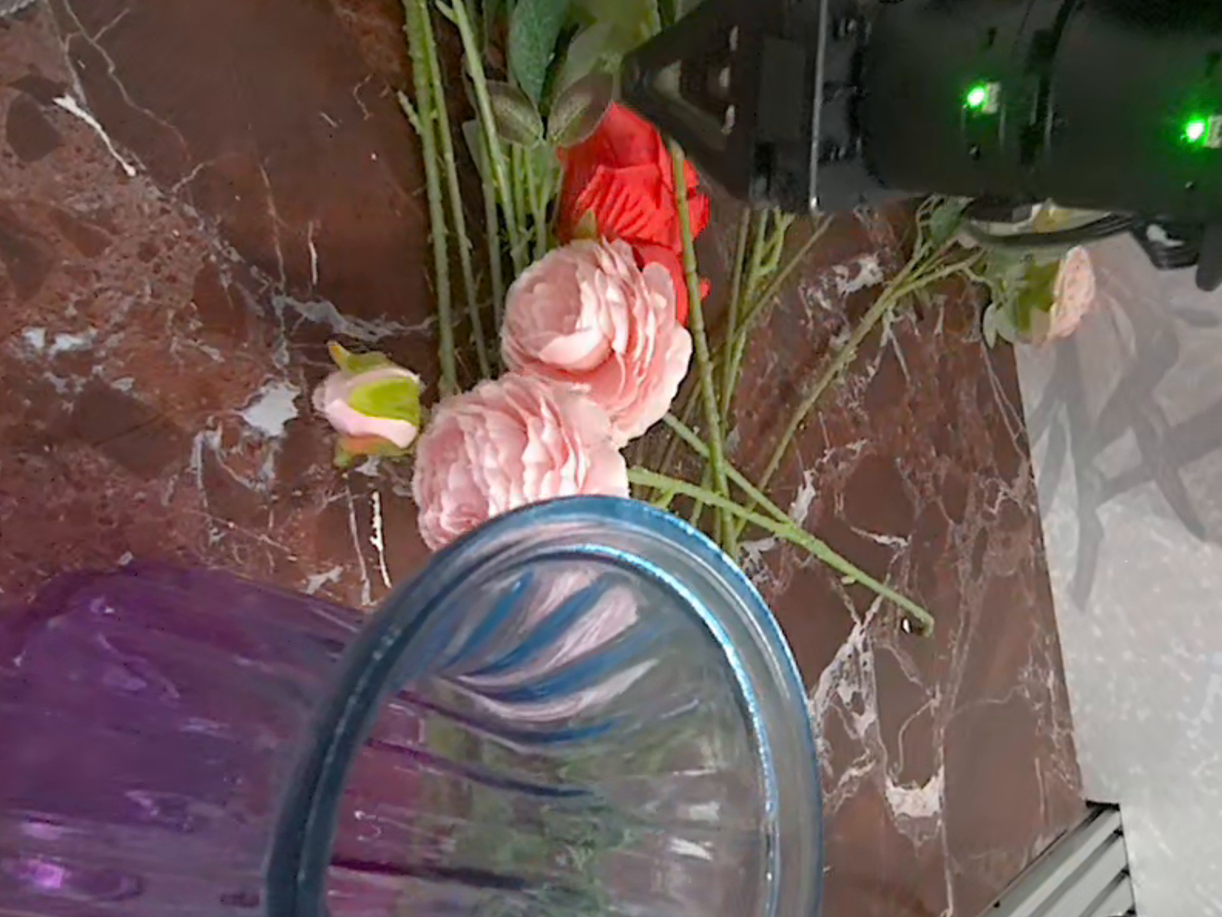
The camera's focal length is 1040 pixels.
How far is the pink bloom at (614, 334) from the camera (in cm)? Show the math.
Real size ≈ 6.6 cm
Edges: (524, 273), (681, 380)
Size in the image = √((681 - 524)² + (380 - 273)²) = 190 px
Distance from the camera = focal length × real size / size in the image = 1040 × 6.6 / 190 = 36.1 cm
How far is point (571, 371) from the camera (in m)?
0.357
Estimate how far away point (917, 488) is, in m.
0.641
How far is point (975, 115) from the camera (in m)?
0.289
